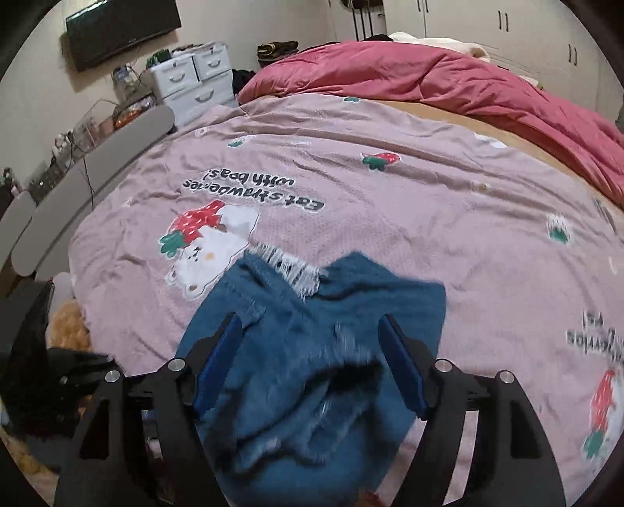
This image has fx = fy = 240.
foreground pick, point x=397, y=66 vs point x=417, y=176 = Point x=417, y=176.
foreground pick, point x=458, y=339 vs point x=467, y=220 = Point x=458, y=339.
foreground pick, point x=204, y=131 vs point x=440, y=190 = Point x=440, y=190.
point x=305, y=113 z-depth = 0.43m.
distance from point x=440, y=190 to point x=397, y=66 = 0.53m.
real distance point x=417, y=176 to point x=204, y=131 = 0.50m.
